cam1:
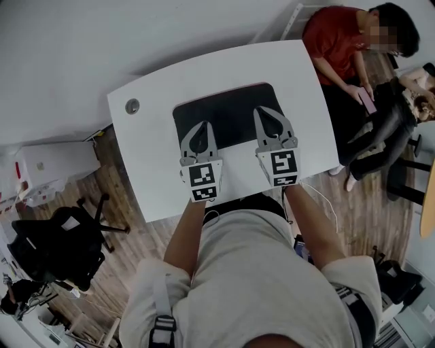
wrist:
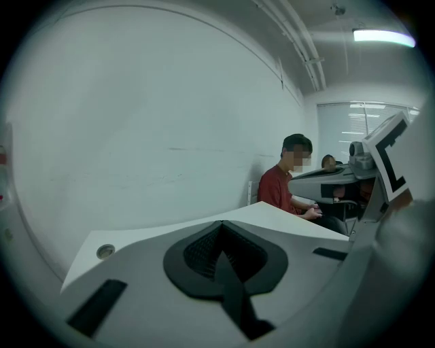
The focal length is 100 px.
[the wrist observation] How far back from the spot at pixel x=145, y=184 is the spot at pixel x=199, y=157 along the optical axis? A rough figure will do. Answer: 14 centimetres.
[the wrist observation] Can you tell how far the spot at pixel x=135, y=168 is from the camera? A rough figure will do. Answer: 37 centimetres.
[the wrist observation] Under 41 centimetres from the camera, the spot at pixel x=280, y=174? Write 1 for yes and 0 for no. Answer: 0
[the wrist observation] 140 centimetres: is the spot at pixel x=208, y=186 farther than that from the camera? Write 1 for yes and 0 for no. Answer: 0
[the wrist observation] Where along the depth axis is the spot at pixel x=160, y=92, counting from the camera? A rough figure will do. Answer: 36 centimetres.
